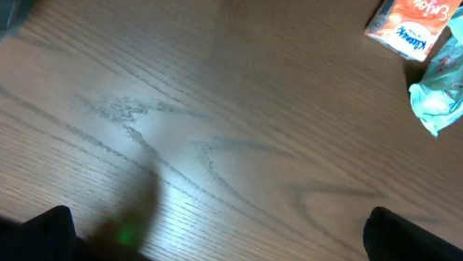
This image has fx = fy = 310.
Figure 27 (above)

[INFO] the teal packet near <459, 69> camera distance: 27.5 centimetres
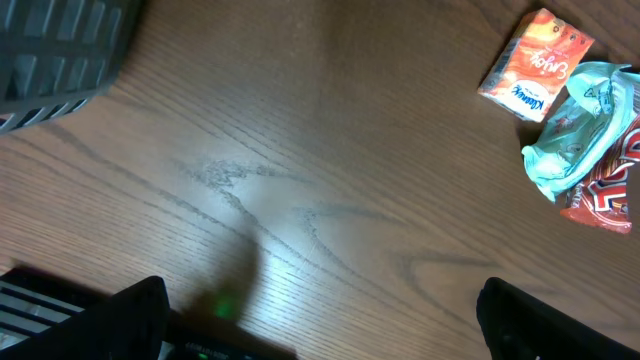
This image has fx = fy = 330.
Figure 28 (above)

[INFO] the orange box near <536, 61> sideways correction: right by 17.0 centimetres
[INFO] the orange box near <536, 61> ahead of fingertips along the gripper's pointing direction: 20.0 centimetres
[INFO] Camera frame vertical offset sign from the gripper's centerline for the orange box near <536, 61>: up
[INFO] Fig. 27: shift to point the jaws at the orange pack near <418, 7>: right by 16.9 centimetres and up by 4.2 centimetres
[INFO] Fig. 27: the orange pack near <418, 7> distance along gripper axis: 19.9 centimetres
